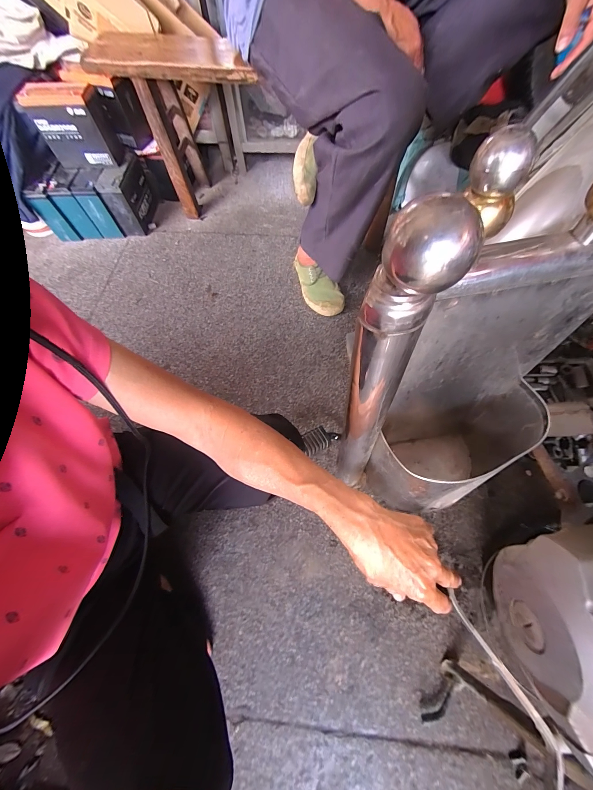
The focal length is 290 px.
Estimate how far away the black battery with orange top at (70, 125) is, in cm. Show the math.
Endpoints: (42, 82), (105, 167)
Real size ≈ 33.0 cm
Apparent size = √((105 - 42)² + (167 - 82)²) = 106 px
Distance = focal length × real size / apparent size = 290 × 33.0 / 106 = 90.3 cm
